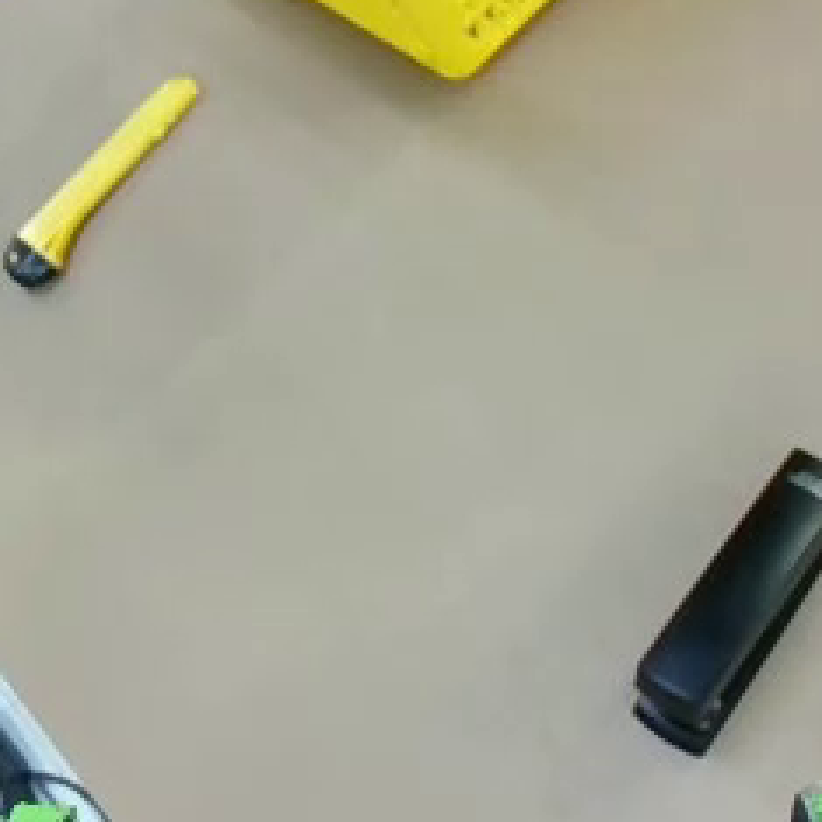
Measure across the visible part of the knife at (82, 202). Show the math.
True size: about 14.7 cm
Opposite edges: (15, 281), (186, 82)
Size in pixels = sqrt((186 - 15)^2 + (281 - 82)^2) = 262 px
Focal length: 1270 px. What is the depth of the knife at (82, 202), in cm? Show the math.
Distance from the camera = focal length * true size / size in pixels = 1270 * 14.7 / 262 = 71.3 cm
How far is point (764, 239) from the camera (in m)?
0.537
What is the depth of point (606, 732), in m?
0.495
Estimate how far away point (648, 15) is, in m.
0.602
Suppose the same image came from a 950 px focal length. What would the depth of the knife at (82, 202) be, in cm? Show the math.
Distance from the camera = focal length * true size / size in pixels = 950 * 14.7 / 262 = 53.3 cm
